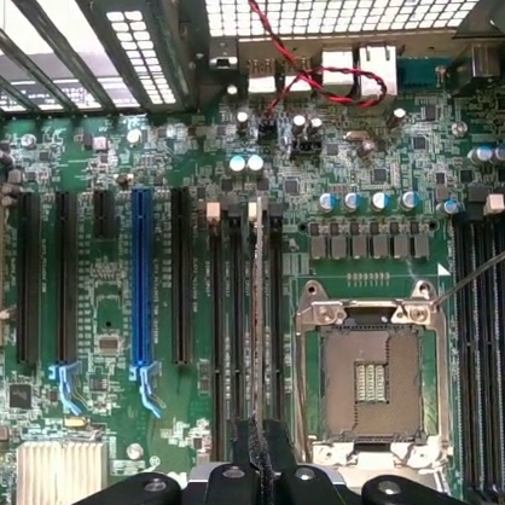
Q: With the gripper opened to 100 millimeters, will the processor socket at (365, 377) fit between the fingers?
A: Yes
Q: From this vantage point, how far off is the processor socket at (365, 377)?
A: 24.2 centimeters
